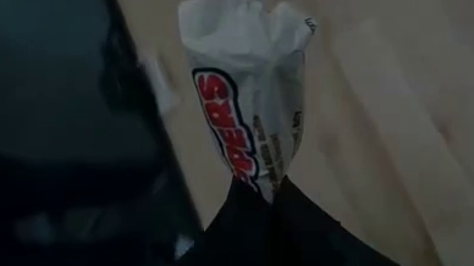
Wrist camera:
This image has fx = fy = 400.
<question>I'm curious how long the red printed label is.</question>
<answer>I'd guess 2.8 centimeters.</answer>
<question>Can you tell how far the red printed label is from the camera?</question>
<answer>It's roughly 8.7 centimeters from the lens.</answer>
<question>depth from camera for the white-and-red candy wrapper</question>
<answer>I'd say 8.6 centimeters.</answer>
